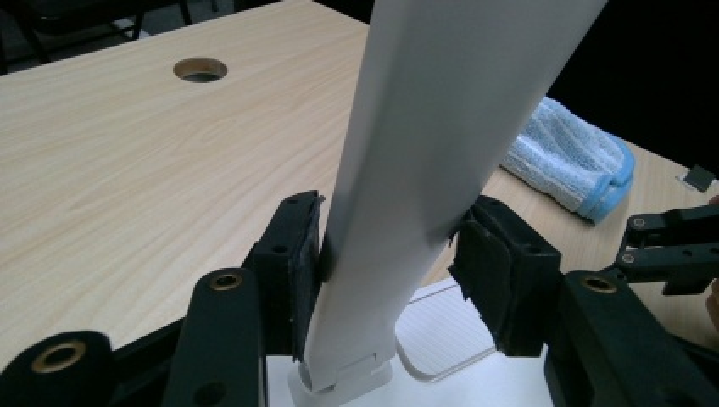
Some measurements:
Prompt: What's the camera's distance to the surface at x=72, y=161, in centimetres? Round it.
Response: 25 centimetres

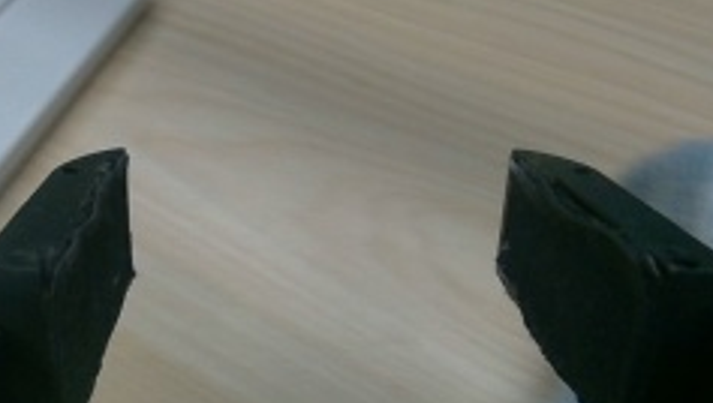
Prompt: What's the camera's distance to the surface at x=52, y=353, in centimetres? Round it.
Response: 7 centimetres

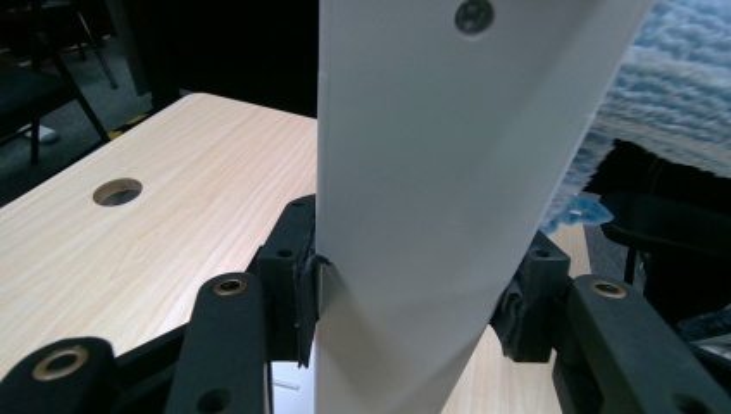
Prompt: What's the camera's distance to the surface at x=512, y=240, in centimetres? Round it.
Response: 8 centimetres

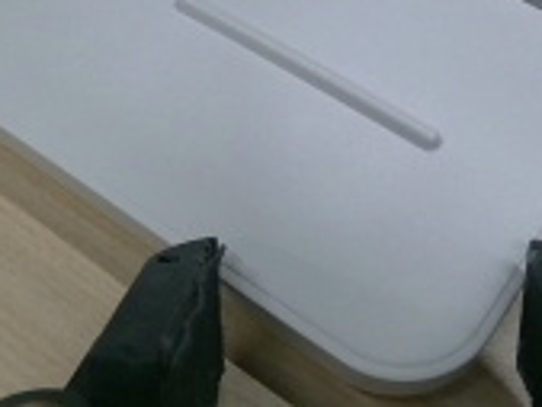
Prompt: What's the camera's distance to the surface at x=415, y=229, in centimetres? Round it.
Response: 10 centimetres

